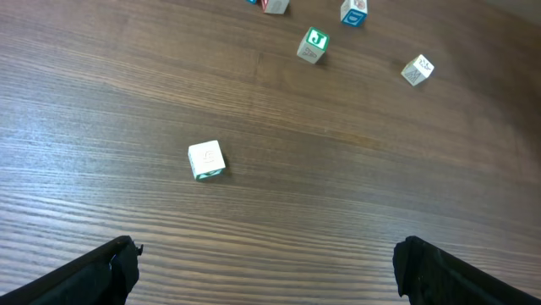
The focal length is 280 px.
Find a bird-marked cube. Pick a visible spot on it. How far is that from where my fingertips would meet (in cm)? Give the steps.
Where the fingertips would meet: pixel (268, 250), depth ≈ 9.5 cm
Bird-marked cube: pixel (418, 70), depth ≈ 41.8 cm
Forward = object depth - fingertip depth = 41.8 - 9.5 = 32.3 cm
Right of the fingertips ≈ 22.5 cm
Down from the fingertips ≈ -16.0 cm
Straight-line distance = sqrt(forward^2 + right^2 + down^2) = sqrt(32.3^2 + 22.5^2 + (-16.0)^2) = 42.5 cm
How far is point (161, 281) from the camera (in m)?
0.259
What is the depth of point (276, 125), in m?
0.344
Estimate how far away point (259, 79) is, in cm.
35.6
